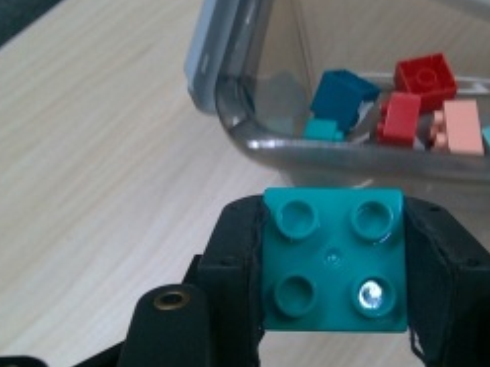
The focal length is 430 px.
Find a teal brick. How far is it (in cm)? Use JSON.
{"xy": [332, 233], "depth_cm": 10.6}
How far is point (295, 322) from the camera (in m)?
0.100
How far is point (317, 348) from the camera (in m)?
0.251
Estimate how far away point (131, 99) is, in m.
0.340
